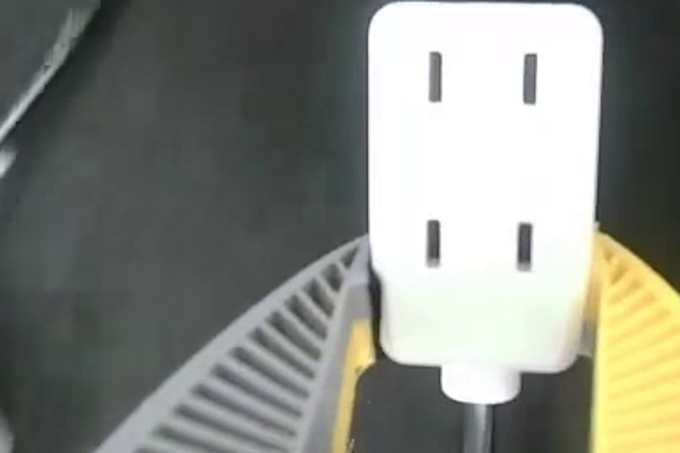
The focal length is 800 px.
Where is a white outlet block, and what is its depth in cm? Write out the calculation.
Position in the image: (485, 89)
Opposite edges: (479, 401), (486, 4)
Apparent size = √((486 − 479)² + (401 − 4)²) = 397 px
Physical size ≈ 5.5 cm
Distance from the camera = focal length × physical size / apparent size = 800 × 5.5 / 397 = 11.1 cm
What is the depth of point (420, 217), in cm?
10.9
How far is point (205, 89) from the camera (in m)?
0.129
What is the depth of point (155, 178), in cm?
13.3
